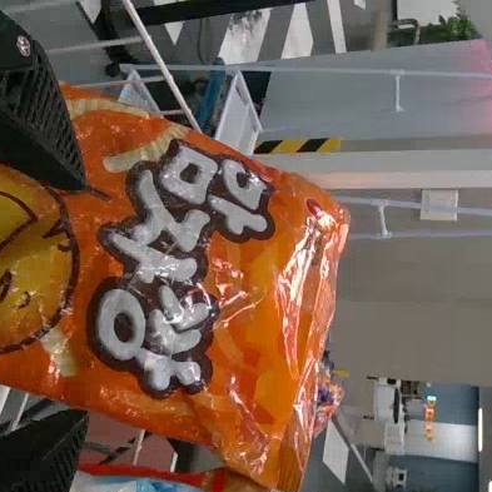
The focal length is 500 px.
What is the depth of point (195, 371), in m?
0.203
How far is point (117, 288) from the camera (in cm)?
19.5
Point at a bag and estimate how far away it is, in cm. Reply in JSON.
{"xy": [158, 299], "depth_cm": 20.0}
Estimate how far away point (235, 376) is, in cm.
21.0
